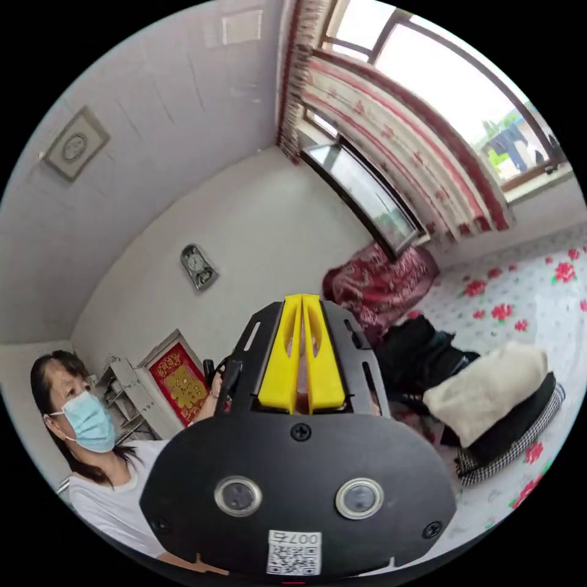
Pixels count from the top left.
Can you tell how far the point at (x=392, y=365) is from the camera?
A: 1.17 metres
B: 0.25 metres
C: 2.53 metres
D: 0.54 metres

D: 0.54 metres

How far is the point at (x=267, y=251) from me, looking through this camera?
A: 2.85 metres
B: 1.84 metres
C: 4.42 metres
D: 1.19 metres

B: 1.84 metres

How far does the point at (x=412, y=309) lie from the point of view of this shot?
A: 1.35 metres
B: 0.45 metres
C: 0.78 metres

A: 1.35 metres

